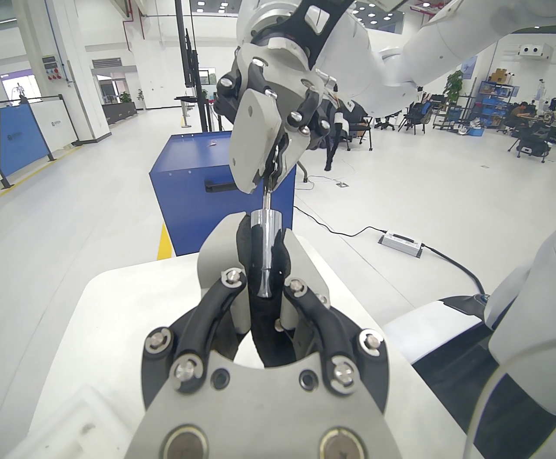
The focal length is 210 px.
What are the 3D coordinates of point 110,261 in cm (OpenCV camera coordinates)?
(-110.8, 19.8, 144.3)

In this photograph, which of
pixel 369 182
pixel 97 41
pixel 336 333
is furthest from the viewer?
pixel 97 41

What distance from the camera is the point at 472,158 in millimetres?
3446

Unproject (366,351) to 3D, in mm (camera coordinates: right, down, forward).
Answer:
(34, 40, 68)

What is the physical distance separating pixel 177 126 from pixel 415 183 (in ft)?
18.646

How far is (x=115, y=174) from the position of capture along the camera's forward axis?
113.91 inches

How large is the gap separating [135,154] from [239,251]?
4602 mm

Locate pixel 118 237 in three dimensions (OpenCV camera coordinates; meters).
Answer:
(-1.217, 0.032, 1.681)

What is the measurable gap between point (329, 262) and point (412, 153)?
3508 millimetres

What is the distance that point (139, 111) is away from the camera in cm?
616.3

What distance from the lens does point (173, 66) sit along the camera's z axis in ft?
18.836

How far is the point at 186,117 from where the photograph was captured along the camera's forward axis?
580.8cm

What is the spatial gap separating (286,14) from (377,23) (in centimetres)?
794.5

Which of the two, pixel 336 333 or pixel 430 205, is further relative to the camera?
pixel 430 205

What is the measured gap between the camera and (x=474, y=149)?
3.914 metres

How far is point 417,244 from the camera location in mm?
1473

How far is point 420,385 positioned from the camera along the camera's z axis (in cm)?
30.3

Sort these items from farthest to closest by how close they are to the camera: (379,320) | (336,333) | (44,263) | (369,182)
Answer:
(369,182) > (44,263) > (379,320) > (336,333)

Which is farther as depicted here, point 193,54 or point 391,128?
point 391,128

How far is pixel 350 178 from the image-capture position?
2.739m

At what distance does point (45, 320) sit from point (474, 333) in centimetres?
195.2

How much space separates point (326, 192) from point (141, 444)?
254.4cm

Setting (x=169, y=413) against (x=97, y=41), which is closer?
(x=169, y=413)
